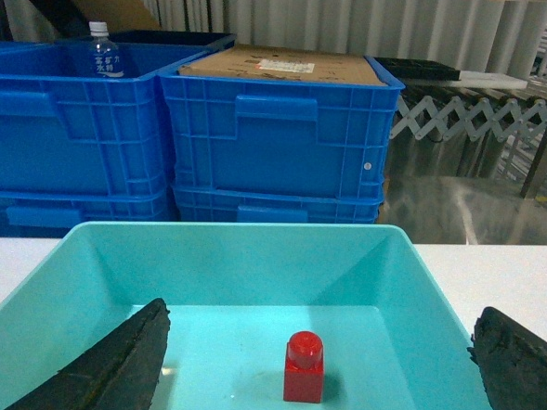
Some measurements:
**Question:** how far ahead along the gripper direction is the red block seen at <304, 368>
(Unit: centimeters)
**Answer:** 11.7 cm

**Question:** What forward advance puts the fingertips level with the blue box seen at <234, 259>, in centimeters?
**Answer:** 23.5 cm

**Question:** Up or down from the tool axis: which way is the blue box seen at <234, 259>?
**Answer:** Down

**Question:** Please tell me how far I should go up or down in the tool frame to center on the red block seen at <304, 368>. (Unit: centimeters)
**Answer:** Down by 16.3 cm

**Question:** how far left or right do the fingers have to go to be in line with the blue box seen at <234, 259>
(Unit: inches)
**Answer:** Left by 2.6 in

